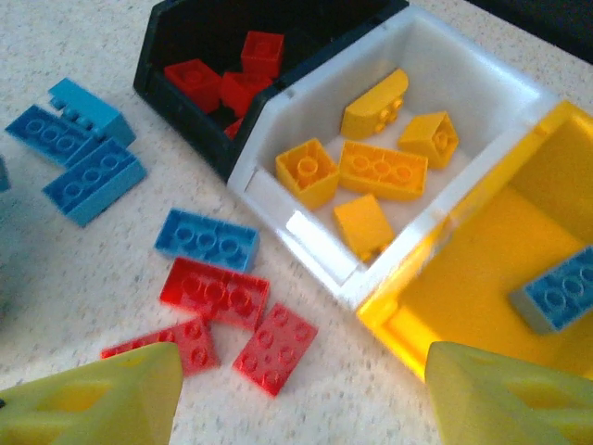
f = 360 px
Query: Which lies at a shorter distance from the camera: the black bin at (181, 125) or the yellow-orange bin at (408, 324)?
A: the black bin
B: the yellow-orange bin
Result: B
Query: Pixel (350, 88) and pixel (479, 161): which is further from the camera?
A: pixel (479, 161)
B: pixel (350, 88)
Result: B
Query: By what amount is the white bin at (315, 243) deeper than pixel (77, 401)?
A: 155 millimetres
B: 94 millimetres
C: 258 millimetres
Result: A
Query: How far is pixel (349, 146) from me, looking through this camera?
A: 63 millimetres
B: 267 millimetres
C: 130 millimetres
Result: B
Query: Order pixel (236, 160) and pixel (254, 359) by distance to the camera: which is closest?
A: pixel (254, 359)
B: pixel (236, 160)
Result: A
